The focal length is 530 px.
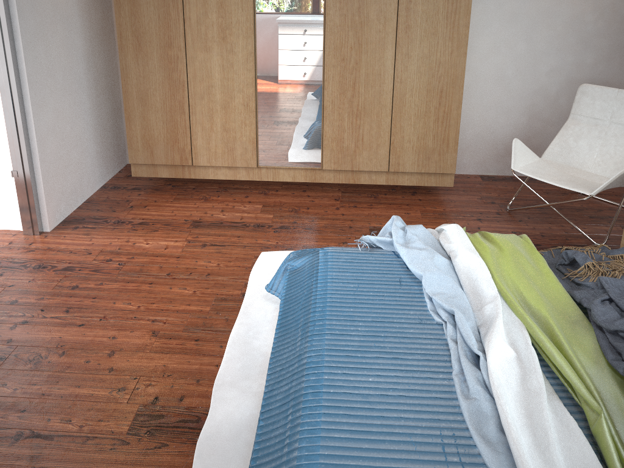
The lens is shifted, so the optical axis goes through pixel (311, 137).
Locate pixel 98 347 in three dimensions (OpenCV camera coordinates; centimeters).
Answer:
(-88, 86, 218)

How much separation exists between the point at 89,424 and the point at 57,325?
633 millimetres

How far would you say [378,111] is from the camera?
3.41 meters

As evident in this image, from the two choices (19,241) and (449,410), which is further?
(19,241)

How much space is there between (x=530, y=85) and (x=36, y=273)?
3406mm

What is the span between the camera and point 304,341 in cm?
181

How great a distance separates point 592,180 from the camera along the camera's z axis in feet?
10.9

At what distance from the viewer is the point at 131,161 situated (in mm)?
3614

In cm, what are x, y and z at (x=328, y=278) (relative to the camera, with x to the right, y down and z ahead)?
(7, 57, 214)

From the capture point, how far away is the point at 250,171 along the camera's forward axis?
3.62m

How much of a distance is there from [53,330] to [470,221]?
7.79 ft

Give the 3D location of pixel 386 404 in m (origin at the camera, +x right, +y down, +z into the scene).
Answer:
(0.21, 0.76, 1.52)

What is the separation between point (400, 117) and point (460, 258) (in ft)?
4.63

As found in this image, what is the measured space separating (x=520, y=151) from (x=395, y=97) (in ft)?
2.86

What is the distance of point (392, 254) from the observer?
2338 mm

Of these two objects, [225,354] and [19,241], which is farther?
[19,241]

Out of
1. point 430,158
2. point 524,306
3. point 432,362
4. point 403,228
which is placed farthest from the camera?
point 430,158

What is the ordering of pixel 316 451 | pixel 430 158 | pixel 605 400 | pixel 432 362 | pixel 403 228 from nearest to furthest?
pixel 316 451 < pixel 605 400 < pixel 432 362 < pixel 403 228 < pixel 430 158

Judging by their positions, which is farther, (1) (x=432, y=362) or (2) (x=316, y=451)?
(1) (x=432, y=362)

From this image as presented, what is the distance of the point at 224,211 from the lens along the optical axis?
3.44m

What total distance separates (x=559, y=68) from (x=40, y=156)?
3.49 m

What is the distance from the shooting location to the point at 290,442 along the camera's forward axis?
143 centimetres

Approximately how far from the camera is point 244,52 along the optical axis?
3351 mm
